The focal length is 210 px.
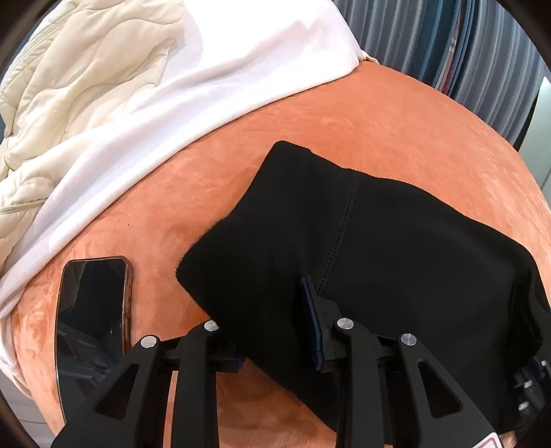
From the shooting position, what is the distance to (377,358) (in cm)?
6.1

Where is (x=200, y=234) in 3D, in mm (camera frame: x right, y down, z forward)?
(-59, 2, 158)

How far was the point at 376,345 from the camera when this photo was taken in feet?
0.218

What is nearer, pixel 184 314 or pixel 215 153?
pixel 184 314

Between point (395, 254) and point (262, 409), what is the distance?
135mm

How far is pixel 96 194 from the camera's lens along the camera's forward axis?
15.9 centimetres

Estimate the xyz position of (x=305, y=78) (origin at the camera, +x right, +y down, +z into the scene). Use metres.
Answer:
(0.059, -0.322, 0.361)

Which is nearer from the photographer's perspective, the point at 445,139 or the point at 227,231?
the point at 227,231

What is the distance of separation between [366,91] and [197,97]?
42.8cm

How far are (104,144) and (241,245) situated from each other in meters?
0.194

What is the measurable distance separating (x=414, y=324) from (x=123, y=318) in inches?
7.66

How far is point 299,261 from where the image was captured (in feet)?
0.406

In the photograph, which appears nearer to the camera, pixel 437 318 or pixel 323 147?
pixel 437 318

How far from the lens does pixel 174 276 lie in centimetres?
13.6

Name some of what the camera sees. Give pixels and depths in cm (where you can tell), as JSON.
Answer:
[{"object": "white sheet", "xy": [214, 76], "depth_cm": 24.5}, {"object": "black phone", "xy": [91, 310]}, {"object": "black pants", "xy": [379, 248], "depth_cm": 13.6}]

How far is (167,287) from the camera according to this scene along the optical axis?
131 millimetres

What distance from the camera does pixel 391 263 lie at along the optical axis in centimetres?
13.2

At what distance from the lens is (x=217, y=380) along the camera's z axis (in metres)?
0.100
